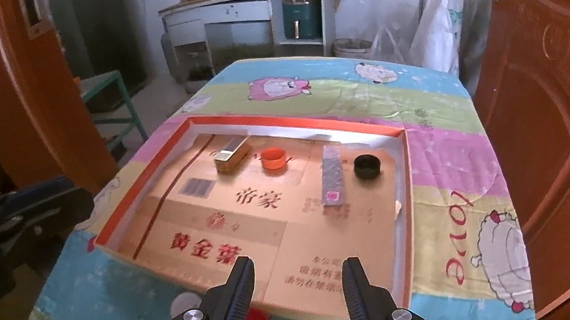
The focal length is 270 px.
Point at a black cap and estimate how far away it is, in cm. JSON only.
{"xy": [367, 165], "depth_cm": 28.9}
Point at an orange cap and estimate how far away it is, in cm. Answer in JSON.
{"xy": [272, 158], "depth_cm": 31.9}
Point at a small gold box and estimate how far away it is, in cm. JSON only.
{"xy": [231, 156], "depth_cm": 30.7}
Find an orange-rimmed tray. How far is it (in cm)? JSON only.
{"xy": [146, 176], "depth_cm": 29.6}
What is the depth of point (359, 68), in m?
0.51
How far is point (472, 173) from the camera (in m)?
0.29
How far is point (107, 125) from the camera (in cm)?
171.1
